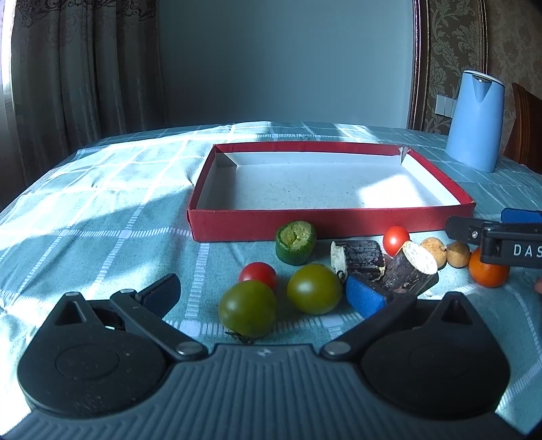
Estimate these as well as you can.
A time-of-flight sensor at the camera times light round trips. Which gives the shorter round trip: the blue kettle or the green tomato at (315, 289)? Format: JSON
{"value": "the green tomato"}
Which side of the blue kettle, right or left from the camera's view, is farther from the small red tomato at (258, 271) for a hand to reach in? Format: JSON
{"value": "right"}
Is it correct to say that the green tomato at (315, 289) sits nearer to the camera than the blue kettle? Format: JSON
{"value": "yes"}
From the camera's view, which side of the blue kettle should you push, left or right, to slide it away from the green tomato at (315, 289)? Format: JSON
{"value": "left"}
